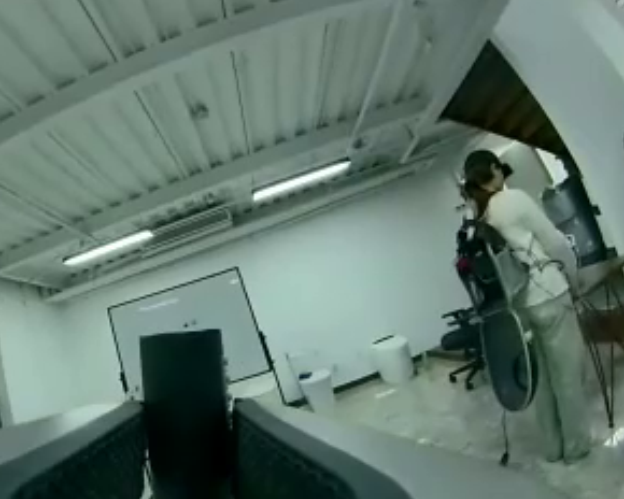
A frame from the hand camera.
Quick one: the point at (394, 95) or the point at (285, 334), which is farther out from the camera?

The point at (285, 334)

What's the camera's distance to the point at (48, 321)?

3.62 metres

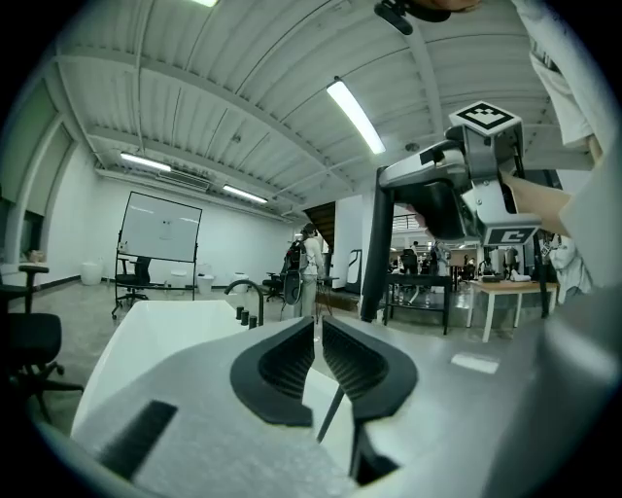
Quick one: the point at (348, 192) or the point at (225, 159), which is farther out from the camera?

The point at (348, 192)

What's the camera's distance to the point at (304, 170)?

2.96 metres

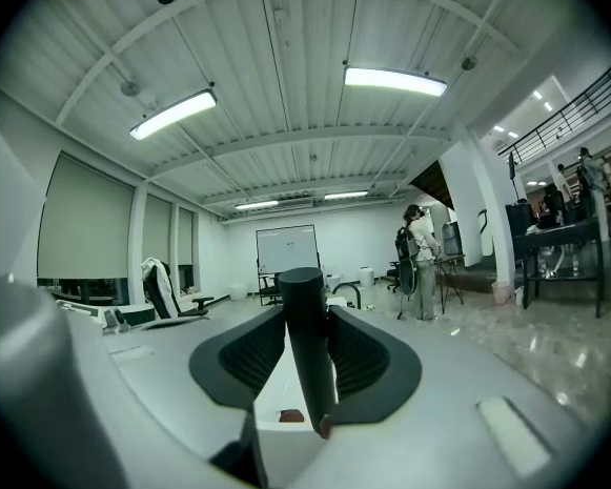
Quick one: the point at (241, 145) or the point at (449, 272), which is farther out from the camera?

The point at (449, 272)

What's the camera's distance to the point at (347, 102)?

1.56 metres

